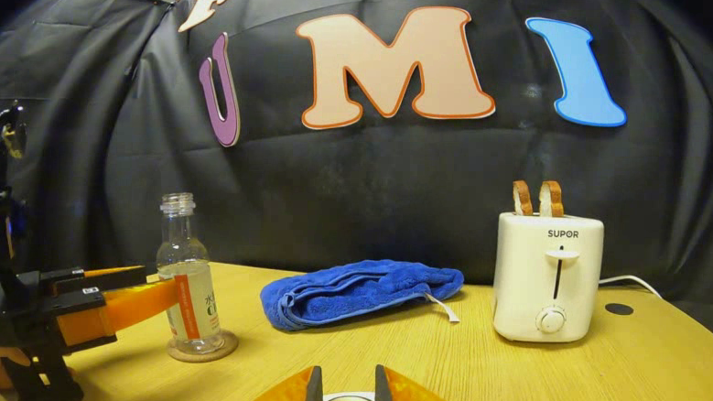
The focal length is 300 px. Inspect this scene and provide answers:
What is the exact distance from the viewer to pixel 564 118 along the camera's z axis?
46.0cm

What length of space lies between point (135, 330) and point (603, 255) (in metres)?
0.847

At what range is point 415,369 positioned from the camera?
0.262 m

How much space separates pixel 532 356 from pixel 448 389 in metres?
0.129

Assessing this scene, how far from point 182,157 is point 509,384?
2.947ft

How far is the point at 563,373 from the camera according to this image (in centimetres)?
20.6

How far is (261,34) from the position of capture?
62.5 cm

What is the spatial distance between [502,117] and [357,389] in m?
0.557

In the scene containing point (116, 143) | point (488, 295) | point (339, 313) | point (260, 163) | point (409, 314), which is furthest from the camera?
point (116, 143)

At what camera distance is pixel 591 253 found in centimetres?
25.9

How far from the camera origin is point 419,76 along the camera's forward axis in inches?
21.50

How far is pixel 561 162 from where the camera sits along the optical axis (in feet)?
1.544

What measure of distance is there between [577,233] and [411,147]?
1.196 ft

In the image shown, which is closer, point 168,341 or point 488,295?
point 168,341

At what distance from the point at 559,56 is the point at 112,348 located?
959 millimetres

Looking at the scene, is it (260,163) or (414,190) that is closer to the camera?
(414,190)

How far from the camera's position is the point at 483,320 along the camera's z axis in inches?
15.34

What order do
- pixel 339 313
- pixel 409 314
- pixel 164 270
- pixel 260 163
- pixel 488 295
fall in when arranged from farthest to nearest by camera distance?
pixel 260 163 > pixel 488 295 > pixel 409 314 > pixel 339 313 > pixel 164 270

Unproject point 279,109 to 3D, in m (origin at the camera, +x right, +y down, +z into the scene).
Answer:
(-0.170, -0.238, 0.626)

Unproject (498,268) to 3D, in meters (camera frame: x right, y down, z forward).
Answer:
(0.214, 0.109, 0.395)

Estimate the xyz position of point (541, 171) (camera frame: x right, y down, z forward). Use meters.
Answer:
(0.353, -0.076, 0.489)

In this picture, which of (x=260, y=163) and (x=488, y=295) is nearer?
(x=488, y=295)

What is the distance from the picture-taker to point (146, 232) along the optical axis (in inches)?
31.81
